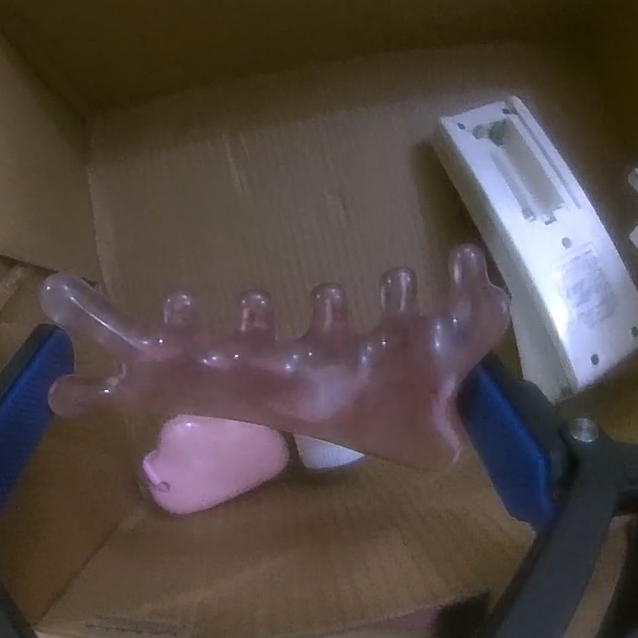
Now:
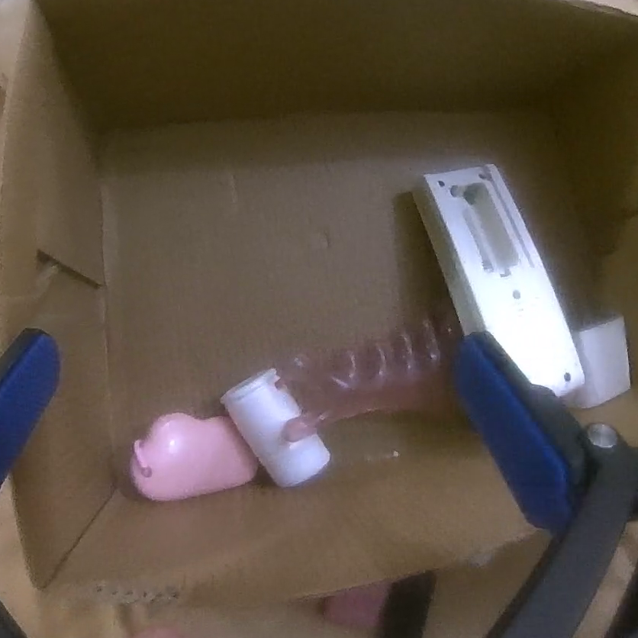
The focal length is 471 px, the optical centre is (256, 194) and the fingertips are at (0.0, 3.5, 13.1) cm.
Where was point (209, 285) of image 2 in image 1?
[215, 269]
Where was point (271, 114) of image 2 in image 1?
[264, 71]
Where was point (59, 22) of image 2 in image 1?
[0, 5]
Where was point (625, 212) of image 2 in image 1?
out of view
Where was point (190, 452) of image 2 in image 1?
[207, 460]
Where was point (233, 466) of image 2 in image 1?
[256, 472]
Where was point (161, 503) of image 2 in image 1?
[182, 516]
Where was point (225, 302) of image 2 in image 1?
[234, 287]
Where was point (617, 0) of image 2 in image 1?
out of view
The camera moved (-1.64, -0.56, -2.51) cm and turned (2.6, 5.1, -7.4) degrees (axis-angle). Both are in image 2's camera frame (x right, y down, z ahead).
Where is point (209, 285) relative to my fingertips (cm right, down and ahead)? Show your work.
In image 1: (215, 269)
Lens distortion: small
With the camera's turn undone = (215, 269) rotated by (-2.6, -5.1, 7.4) degrees = (161, 283)
Disparity in x = 161 - 209 = -48 px
Pixels from centre = 161 - 256 = -95 px
Depth = (focal length * move right - pixels from centre * move ahead) / disparity = (471 * (-1.64) - (-95) * (-2.51)) / (-48) = (-772.44 - 238.45) / (-48) = -1010.89 / (-48) = 21.1 cm
Right of the camera = (x - centre x) * depth / focal length = (209 - 256) * 21.1 / 471 = -2.1 cm
Down from the camera = (y - centre y) * depth / focal length = (285 - 194) * 21.1 / 471 = 4.1 cm
Offset = (right, down, depth) - fingertips = (-2.1, 4.1, 21.1) - (0.0, 3.5, 13.1) = (-2.1, 0.6, 8.0) cm
If I closed now, would that point be between the fingertips? no
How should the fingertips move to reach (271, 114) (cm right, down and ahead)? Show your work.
In image 1: (264, 71)
Lens distortion: small
With the camera's turn undone = (264, 71) rotated by (-2.6, -5.1, 7.4) degrees = (237, 93)
Disparity in x = 237 - 271 = -34 px
Pixels from centre = 237 - 256 = -19 px
Depth = (focal length * move right - pixels from centre * move ahead) / disparity = (471 * (-1.64) - (-19) * (-2.51)) / (-34) = (-772.44 - 47.69) / (-34) = -820.13 / (-34) = 24.1 cm
Right of the camera = (x - centre x) * depth / focal length = (271 - 256) * 24.1 / 471 = 0.8 cm
Down from the camera = (y - centre y) * depth / focal length = (114 - 194) * 24.1 / 471 = -4.1 cm
Offset = (right, down, depth) - fingertips = (0.8, -4.1, 24.1) - (0.0, 3.5, 13.1) = (0.8, -7.6, 11.0) cm
If I closed now, would that point be between the fingertips? no
